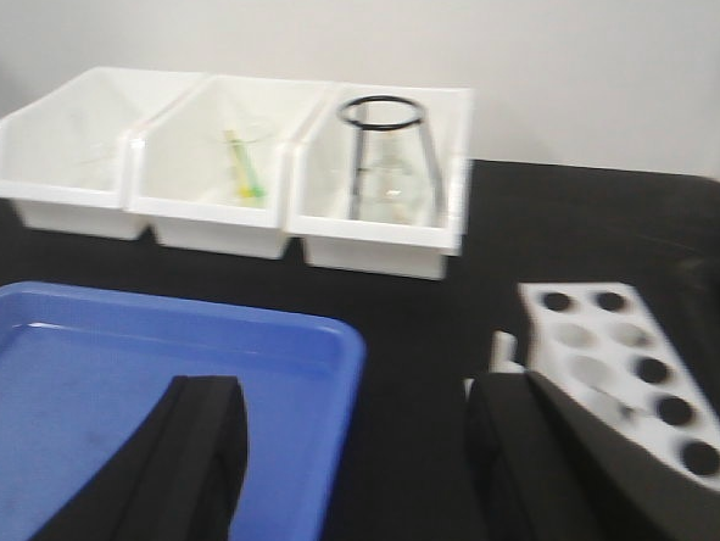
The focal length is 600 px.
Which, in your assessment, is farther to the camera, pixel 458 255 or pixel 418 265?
pixel 458 255

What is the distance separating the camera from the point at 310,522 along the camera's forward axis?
342mm

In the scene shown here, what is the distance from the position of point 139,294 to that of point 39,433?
5.11 inches

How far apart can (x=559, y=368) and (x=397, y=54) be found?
500 mm

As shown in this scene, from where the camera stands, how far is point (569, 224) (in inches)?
25.66

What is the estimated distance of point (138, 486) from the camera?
0.283 feet

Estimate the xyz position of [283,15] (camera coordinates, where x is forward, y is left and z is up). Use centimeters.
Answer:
(73.2, 9.3, 31.0)

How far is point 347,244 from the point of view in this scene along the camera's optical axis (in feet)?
1.839

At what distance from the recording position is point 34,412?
0.451m

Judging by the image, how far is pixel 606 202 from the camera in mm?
689

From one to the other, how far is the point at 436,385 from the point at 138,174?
0.346 m

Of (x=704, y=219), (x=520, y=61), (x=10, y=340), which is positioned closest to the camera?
(x=10, y=340)

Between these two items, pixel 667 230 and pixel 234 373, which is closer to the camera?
pixel 234 373

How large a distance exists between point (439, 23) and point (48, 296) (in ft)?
1.659

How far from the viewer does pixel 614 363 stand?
0.352 m

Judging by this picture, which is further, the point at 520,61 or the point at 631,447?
the point at 520,61

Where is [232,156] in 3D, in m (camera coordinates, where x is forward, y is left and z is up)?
(0.606, 0.128, 0.114)

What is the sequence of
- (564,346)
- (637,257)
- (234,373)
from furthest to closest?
(637,257)
(234,373)
(564,346)

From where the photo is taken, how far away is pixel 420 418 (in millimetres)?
444

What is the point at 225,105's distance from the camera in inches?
28.62

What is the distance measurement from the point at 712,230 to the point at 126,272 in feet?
1.957

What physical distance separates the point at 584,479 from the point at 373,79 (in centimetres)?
71.8

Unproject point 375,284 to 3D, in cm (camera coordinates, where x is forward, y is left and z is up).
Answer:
(57.0, -1.5, -1.4)
